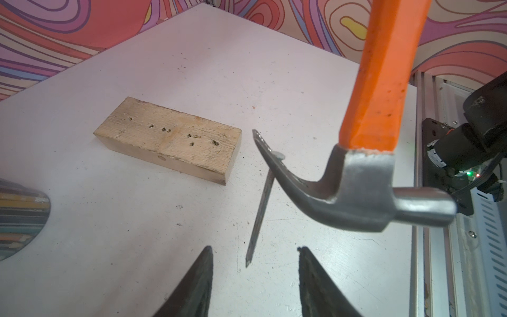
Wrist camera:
Query: Sideways adjustment for the wooden block @ [187, 143] (cm)?
Result: left: 9.8 cm
Query: tcp to the wooden block @ [187, 143] along the approach axis, how far
[cm]
Result: 17.9 cm
